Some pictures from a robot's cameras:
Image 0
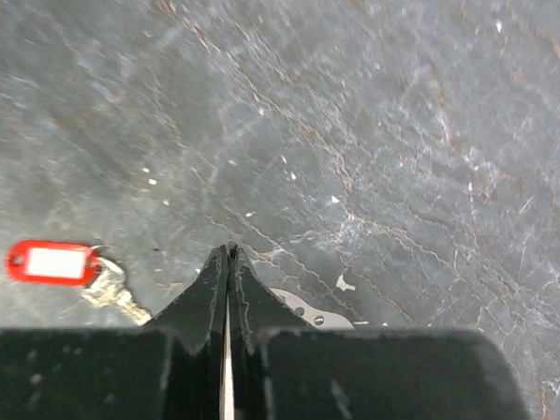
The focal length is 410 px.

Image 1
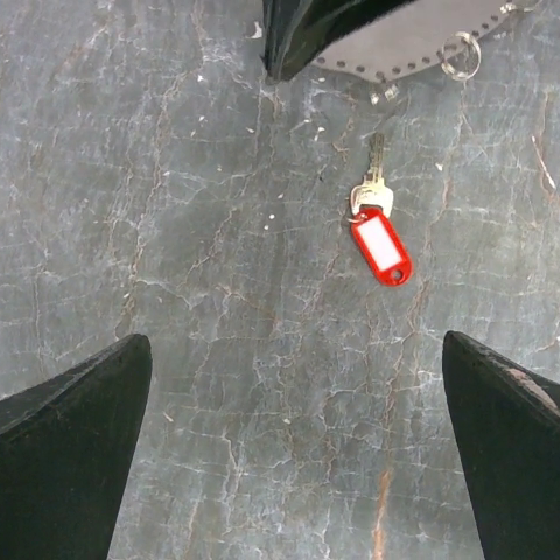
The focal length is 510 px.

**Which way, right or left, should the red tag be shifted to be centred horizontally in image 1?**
left

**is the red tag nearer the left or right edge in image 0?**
left

